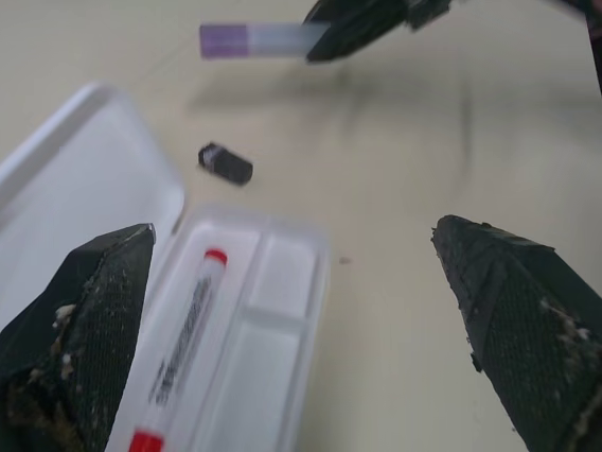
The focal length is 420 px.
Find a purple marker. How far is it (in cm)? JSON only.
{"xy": [224, 40], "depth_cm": 28.5}
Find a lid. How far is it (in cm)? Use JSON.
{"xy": [91, 175], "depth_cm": 20.2}
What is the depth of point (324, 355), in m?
0.211
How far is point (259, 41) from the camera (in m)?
0.288
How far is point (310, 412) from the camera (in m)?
0.193
